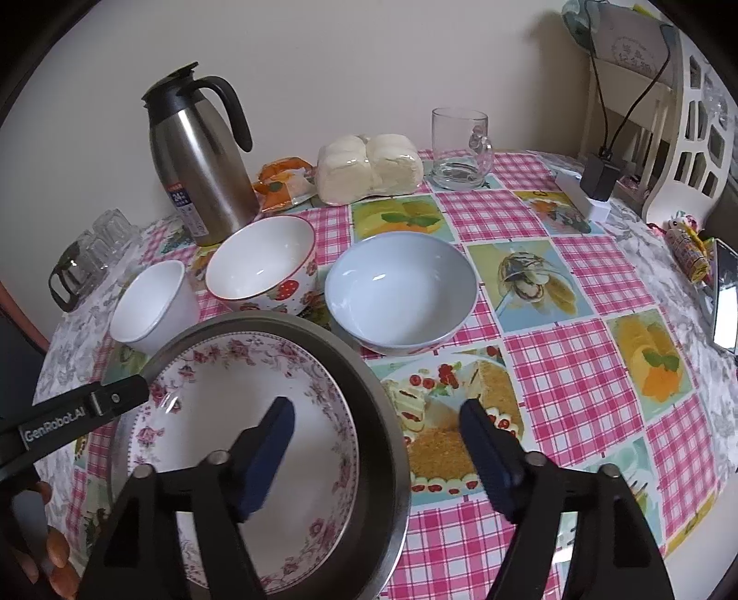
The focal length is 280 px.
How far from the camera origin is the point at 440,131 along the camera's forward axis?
31.8cm

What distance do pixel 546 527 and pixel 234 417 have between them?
0.207 meters

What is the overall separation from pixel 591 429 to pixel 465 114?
43.0 centimetres

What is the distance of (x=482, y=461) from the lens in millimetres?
80

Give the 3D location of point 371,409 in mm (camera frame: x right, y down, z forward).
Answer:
(-1, 45, 150)

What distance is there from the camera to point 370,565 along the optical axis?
0.333ft

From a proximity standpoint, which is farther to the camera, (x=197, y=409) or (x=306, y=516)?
(x=197, y=409)

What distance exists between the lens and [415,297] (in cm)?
24.6

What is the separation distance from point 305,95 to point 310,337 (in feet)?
1.558

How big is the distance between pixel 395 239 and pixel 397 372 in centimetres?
11.4

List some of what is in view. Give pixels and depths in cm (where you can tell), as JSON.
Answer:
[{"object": "plate", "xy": [221, 416], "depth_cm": 19.0}, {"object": "white bowl", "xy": [151, 305], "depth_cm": 27.7}, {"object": "strawberry bowl", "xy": [262, 263], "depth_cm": 29.3}, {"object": "glass mug", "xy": [459, 148]}, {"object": "charger", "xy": [595, 185], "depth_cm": 28.1}, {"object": "pan", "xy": [369, 416], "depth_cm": 14.9}]

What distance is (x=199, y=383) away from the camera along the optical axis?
193mm

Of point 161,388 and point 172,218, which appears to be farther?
point 172,218

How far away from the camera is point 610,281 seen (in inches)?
9.83

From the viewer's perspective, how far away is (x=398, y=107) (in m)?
0.418

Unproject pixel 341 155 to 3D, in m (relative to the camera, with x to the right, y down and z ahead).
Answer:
(-0.043, -0.224, 0.323)

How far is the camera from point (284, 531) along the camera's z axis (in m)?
0.135

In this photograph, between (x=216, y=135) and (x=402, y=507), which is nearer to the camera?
(x=402, y=507)
